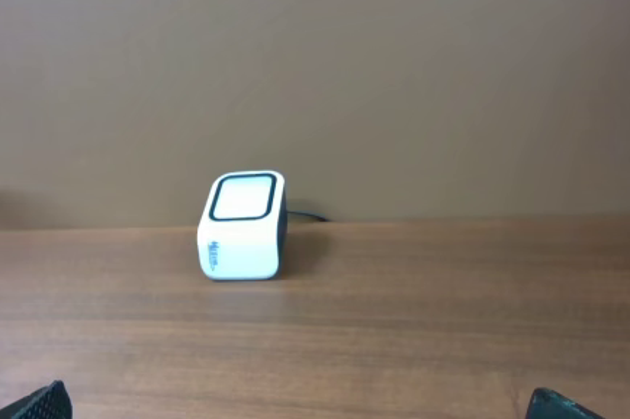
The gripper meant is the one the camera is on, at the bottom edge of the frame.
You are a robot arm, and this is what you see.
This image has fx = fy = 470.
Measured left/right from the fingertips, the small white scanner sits 6 cm left.
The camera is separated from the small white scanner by 51 cm.
